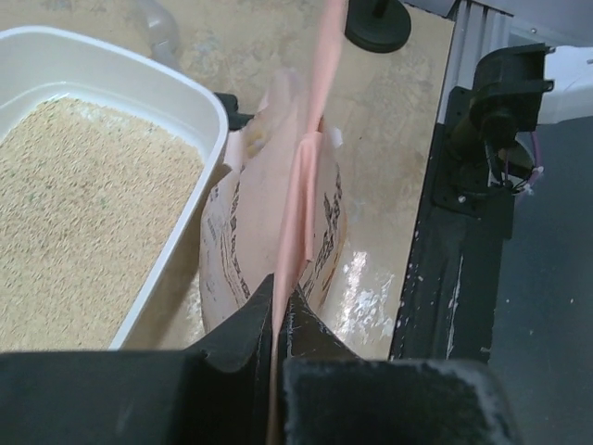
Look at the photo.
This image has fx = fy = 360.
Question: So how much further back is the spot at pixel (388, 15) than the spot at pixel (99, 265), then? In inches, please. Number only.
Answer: 6.8

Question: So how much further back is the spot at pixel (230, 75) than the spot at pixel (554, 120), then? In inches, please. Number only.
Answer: 4.7

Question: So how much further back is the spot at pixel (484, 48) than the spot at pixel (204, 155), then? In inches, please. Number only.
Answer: 5.0

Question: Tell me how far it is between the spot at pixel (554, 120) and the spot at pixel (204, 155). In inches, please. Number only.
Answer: 15.4

